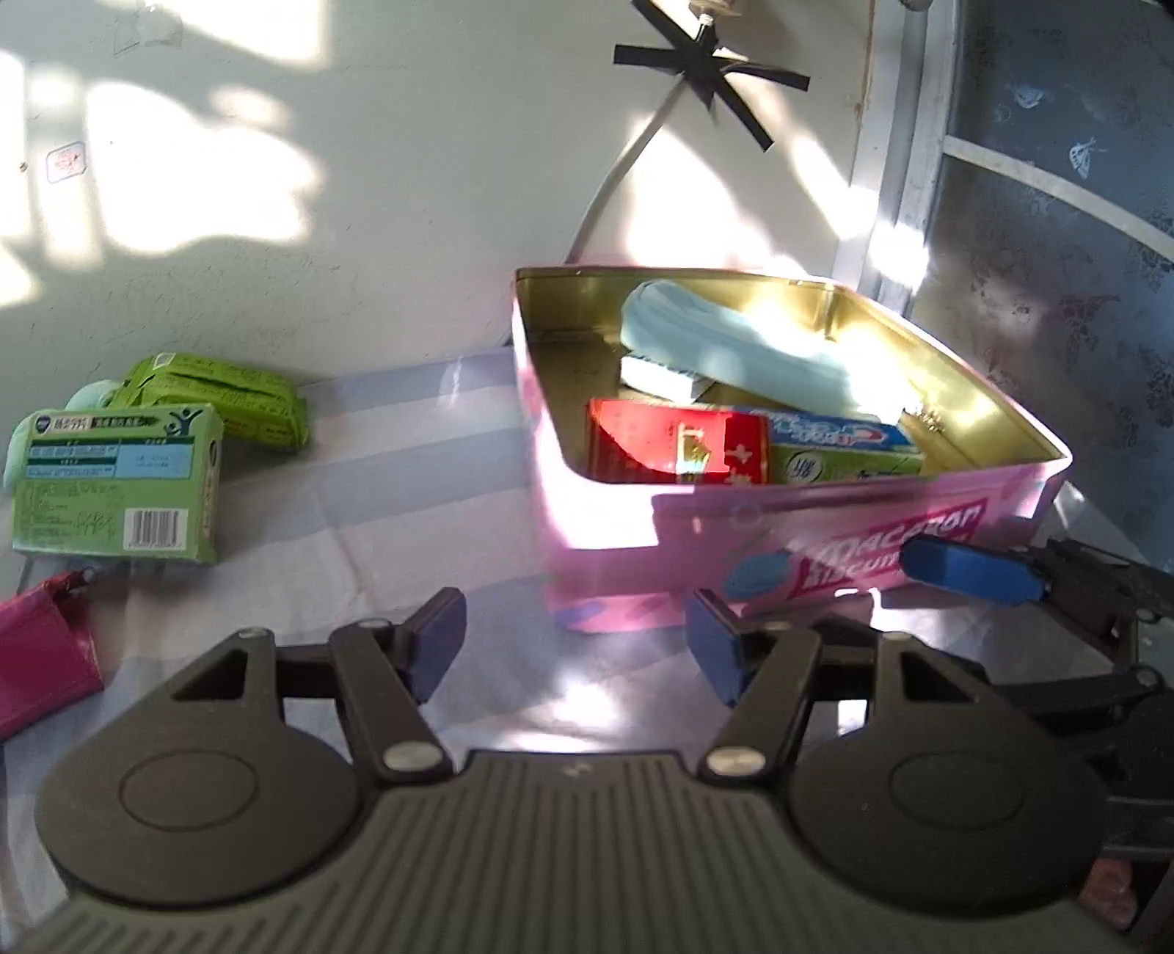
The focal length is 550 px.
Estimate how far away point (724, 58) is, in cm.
35.8
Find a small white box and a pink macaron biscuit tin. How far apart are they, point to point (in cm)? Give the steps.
Small white box: pixel (660, 374), depth: about 36.3 cm
Pink macaron biscuit tin: pixel (734, 543), depth: about 18.9 cm
Gap in the image plane: about 9.2 cm
Depth gap = 36.3 - 18.9 = 17.4 cm
Total distance = sqrt(gap in the image plane^2 + depth gap^2) = sqrt(9.2^2 + 17.4^2) = 19.7 cm
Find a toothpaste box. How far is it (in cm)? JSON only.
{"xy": [843, 444], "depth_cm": 27.4}
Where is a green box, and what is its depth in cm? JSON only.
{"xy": [118, 483], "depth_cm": 19.3}
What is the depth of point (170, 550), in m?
0.196
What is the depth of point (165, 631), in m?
0.184
